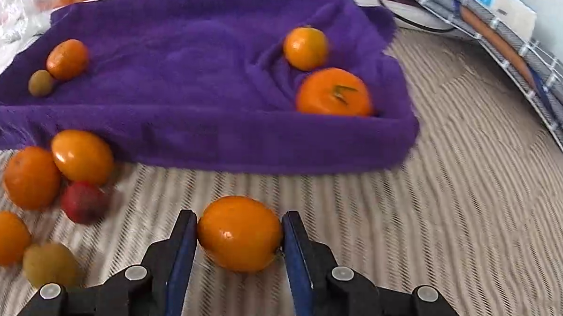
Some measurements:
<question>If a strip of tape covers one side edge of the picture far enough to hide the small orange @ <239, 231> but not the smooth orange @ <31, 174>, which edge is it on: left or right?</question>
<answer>Right</answer>
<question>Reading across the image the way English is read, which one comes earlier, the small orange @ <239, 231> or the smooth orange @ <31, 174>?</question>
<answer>The smooth orange</answer>
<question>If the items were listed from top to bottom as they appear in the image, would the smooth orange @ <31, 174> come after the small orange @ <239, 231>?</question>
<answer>No</answer>
